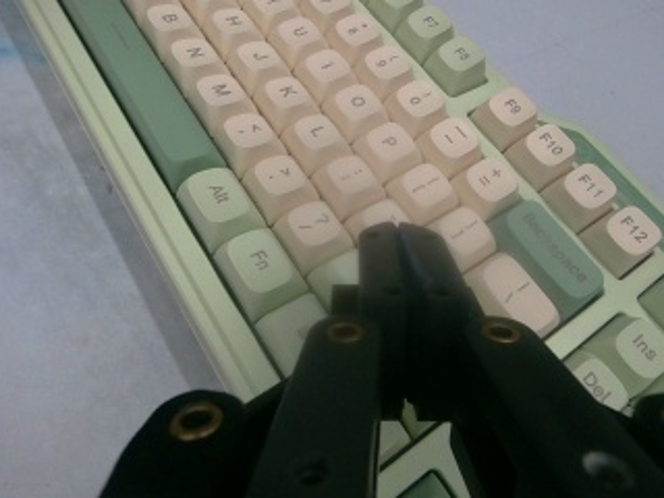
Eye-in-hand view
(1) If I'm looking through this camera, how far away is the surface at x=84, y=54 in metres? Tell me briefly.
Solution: 0.155 m or so.
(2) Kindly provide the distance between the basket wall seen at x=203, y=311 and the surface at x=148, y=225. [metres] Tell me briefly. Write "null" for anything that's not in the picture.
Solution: null
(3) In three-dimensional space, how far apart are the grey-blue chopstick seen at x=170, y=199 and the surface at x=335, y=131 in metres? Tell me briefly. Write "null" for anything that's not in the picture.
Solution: null
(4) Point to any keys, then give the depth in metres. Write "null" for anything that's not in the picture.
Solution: x=318, y=131, 0.143 m
